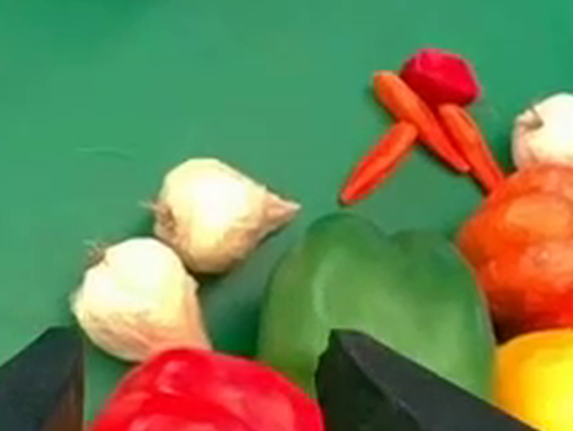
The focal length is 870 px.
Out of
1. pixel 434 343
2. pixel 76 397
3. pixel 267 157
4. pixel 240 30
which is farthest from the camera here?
pixel 240 30

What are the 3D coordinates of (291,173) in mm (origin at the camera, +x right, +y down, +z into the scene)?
(1, -18, 382)

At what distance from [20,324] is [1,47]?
121 millimetres

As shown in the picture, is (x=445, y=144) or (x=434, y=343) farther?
(x=445, y=144)

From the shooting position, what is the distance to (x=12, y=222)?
1.009 feet

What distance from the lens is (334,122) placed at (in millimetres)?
409

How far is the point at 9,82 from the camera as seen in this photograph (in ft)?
1.104

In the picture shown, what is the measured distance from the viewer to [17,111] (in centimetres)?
33.1

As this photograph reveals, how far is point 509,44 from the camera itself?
0.498 metres

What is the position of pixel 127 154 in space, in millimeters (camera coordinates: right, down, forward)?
(-64, -24, 347)

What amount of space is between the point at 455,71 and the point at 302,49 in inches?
2.83

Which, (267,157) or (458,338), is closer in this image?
(458,338)

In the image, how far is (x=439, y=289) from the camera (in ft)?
0.968

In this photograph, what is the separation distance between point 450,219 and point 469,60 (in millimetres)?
105

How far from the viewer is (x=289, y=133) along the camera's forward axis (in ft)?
1.290

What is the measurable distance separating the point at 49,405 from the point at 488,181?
36.6cm

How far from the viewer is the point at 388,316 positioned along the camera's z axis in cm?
28.3

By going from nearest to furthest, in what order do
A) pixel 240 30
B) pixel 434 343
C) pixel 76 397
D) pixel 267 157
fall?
pixel 76 397
pixel 434 343
pixel 267 157
pixel 240 30

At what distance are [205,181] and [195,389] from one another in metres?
0.096

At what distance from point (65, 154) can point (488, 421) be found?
271mm

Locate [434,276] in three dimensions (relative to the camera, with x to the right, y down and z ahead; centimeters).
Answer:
(4.6, 2.0, 29.8)

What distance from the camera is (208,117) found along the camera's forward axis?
0.376m

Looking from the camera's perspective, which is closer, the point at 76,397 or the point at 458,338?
the point at 76,397
